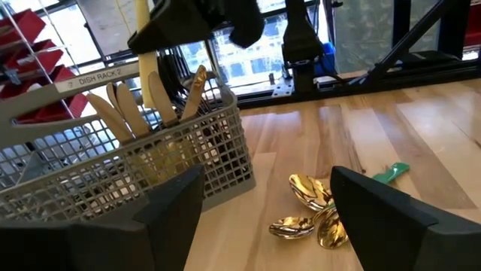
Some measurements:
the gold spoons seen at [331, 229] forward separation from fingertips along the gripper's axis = 11.4 centimetres
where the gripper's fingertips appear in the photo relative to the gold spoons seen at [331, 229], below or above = above
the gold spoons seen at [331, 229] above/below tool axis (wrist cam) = 12.4 centimetres down
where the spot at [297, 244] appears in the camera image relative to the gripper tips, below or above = below
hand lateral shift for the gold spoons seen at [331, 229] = 8.5 centimetres right
